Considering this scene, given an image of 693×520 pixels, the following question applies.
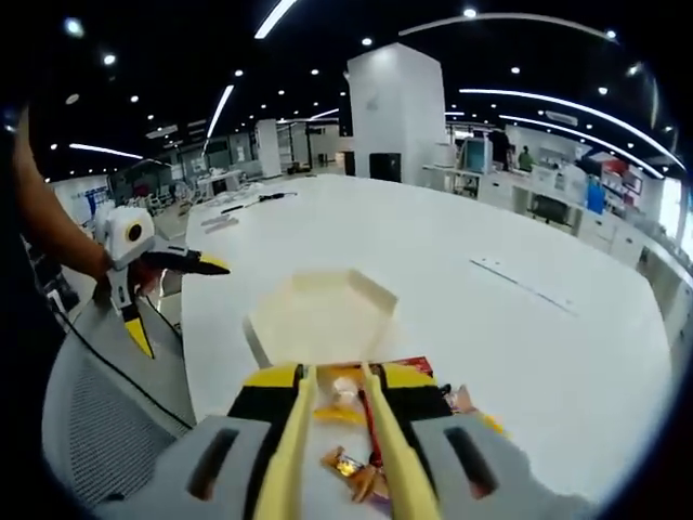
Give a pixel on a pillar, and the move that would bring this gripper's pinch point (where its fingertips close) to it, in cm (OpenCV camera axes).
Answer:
(395,119), offset (68.4, -193.4, 231.9)

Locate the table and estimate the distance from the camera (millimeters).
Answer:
[509,336], 263 millimeters

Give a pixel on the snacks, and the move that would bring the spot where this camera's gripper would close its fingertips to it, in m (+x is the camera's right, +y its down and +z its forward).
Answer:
[344,399], offset (-0.008, 0.077, 0.070)

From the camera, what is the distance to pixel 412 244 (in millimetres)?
552

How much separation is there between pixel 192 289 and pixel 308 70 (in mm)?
4597

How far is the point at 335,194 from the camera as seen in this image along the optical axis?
3.626 feet

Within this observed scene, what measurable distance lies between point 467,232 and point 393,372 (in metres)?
0.64

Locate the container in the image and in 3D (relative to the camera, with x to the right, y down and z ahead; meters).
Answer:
(319,314), at (-0.034, 0.076, 0.342)

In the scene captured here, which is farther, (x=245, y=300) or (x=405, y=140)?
(x=405, y=140)

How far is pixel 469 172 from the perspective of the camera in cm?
200.6

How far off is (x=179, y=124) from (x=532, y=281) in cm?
688.2

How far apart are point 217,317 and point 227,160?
6.90m

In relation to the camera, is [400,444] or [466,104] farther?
[466,104]

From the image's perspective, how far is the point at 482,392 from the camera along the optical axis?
7.83 inches

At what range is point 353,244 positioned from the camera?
0.57 meters

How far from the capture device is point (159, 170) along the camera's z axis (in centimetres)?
467.2

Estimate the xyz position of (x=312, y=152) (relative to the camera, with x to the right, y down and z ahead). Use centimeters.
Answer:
(-81.6, -313.0, 572.3)

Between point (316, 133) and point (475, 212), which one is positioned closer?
point (475, 212)

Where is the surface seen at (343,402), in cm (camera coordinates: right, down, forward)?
(0.2, 13.5, 19.5)

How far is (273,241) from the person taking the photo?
62.7 cm

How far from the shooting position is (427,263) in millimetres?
464
